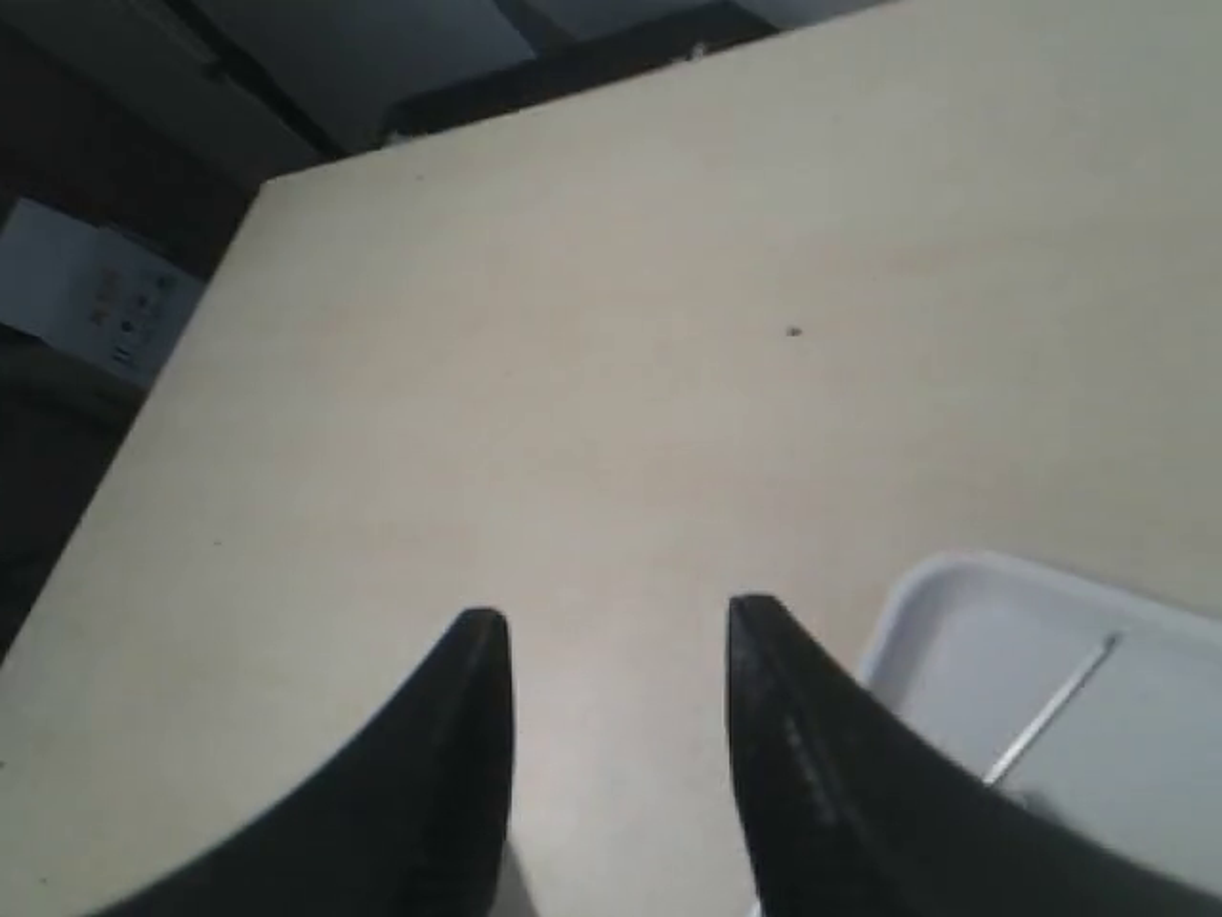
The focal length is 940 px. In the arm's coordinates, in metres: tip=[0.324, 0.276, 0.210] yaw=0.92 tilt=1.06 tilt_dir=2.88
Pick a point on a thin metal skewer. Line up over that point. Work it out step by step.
Thin metal skewer: at (1089, 667)
Going straight down, the gripper lands at: (1040, 892)
Gap right in the image ≈ 0.030 m
Gap up in the image ≈ 0.064 m
Image right, in the arm's axes = (cos(yaw), sin(yaw)) = (cos(0.92), sin(0.92)) = (0.606, 0.796)
Image up, in the arm's axes = (-sin(yaw), cos(yaw)) = (-0.796, 0.606)
Move = gap right · image right + gap up · image up = 0.030 · (0.606, 0.796) + 0.064 · (-0.796, 0.606) = (-0.033, 0.063) m
New position = tip + move = (0.324, 0.276) + (-0.033, 0.063) = (0.291, 0.339) m
Length of the move = √((-0.033)² + 0.063²) = 0.071 m
Already lined up (within 0.02 m)? 0.071 ≥ 0.02, so no
